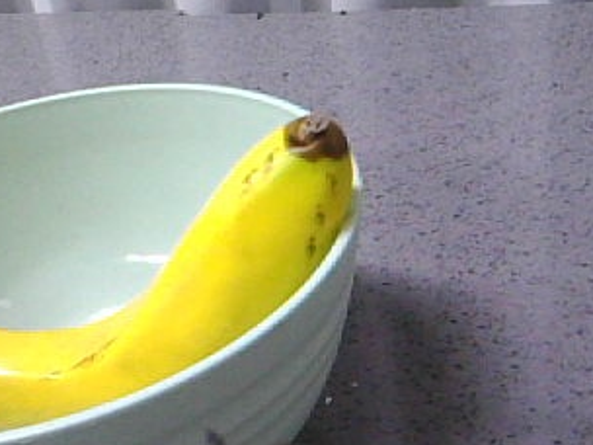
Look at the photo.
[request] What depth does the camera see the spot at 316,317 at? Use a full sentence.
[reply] The camera is separated from the spot at 316,317 by 0.247 metres.
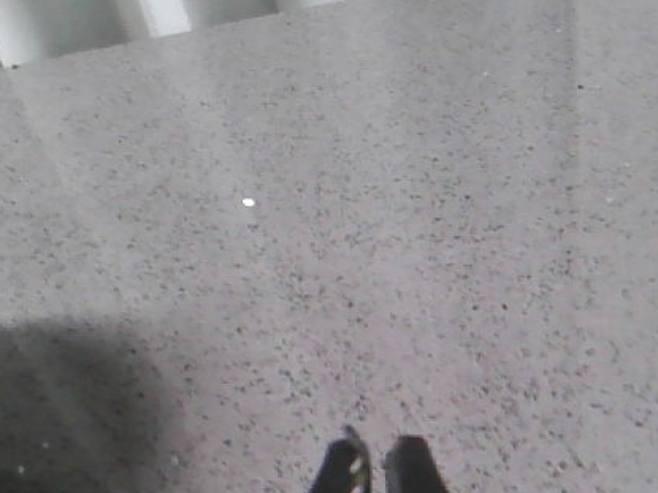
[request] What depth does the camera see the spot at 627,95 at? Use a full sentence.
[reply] The camera is separated from the spot at 627,95 by 0.408 metres.
